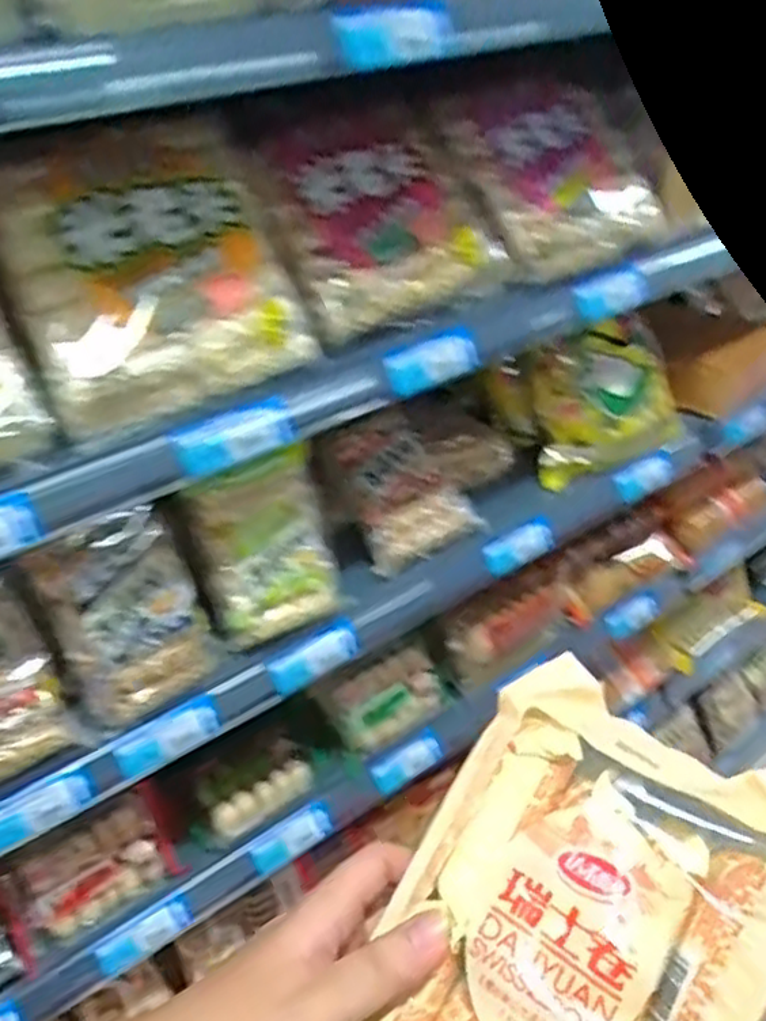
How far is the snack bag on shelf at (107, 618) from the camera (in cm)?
73.6
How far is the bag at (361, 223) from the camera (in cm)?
79.1
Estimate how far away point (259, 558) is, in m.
0.78
